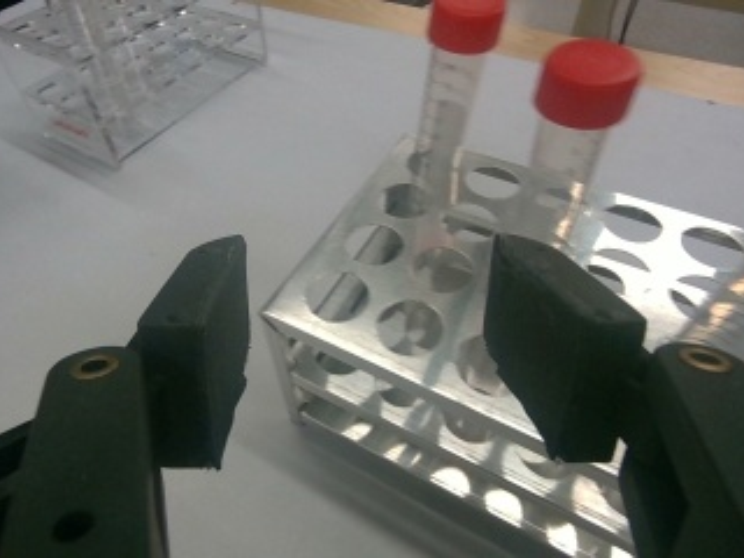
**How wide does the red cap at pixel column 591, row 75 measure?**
About 2.0 centimeters, judging by the image.

